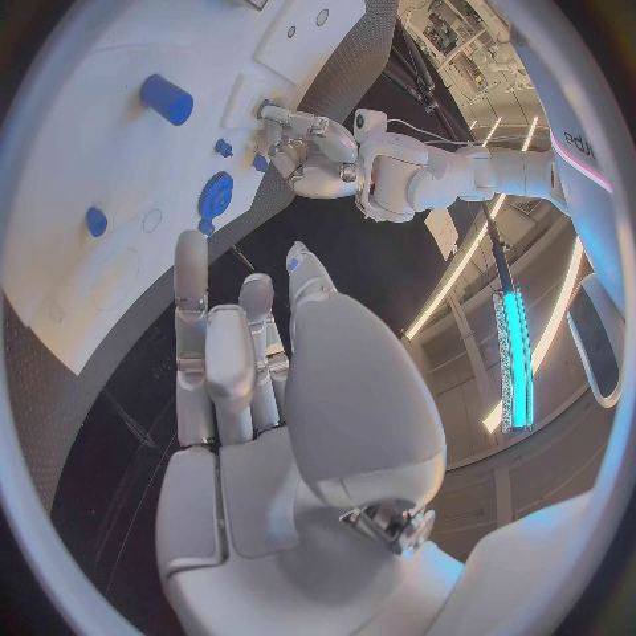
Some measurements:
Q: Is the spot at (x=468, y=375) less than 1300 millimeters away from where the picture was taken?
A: Nope.
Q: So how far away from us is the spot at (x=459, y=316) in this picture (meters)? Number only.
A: 2.194
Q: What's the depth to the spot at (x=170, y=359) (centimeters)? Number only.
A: 63.8
